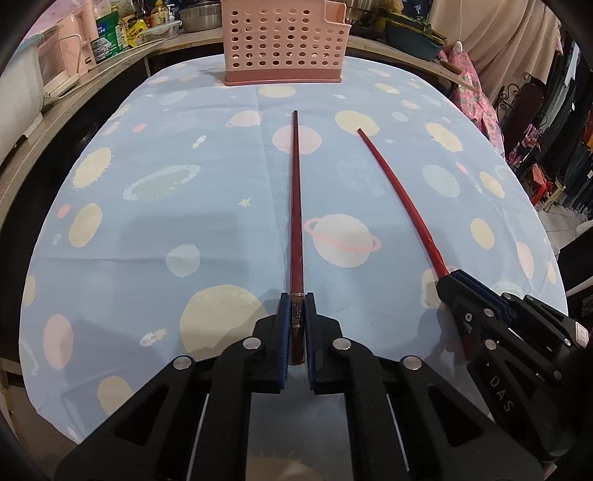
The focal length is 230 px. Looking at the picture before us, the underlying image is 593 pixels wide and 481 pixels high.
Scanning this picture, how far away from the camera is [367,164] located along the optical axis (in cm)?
19.3

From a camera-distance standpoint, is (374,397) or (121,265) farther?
(121,265)

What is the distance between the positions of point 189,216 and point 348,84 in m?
0.315

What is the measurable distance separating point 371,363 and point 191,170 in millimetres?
188

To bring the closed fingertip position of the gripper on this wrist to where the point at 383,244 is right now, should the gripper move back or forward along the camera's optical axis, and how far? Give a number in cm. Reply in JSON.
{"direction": "forward", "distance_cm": 2.2}

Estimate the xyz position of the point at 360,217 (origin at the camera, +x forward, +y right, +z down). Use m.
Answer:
(0.163, 0.046, -0.017)

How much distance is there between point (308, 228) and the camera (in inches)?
6.07

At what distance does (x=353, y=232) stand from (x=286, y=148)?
10.0 centimetres

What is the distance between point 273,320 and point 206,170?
5.47 inches

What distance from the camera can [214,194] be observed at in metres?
0.163

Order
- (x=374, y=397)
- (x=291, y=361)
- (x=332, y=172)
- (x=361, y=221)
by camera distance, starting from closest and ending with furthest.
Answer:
(x=374, y=397) → (x=291, y=361) → (x=361, y=221) → (x=332, y=172)

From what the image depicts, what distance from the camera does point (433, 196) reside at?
18.4cm

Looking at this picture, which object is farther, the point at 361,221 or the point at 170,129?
the point at 170,129

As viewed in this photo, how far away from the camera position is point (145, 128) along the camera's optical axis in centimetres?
20.8

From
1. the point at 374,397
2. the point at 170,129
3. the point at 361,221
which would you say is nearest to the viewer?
the point at 374,397

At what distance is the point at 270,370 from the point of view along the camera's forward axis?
6.9 centimetres

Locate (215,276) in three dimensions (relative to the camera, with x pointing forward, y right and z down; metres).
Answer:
(0.132, -0.050, 0.023)

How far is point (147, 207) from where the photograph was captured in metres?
0.153

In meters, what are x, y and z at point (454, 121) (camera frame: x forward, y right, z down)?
(0.290, 0.278, -0.208)

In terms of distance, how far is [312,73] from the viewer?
0.918ft

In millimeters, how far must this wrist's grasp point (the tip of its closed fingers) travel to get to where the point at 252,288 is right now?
27

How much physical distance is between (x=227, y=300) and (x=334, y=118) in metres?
0.218

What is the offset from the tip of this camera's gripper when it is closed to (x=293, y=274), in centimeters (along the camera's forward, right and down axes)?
(0.5, -0.2, -1.4)

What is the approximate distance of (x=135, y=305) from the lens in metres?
0.116

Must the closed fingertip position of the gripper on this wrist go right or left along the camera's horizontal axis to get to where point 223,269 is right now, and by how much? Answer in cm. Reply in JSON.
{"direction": "left", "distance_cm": 4.5}

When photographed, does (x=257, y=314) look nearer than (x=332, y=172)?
Yes

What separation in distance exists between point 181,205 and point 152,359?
11.1cm
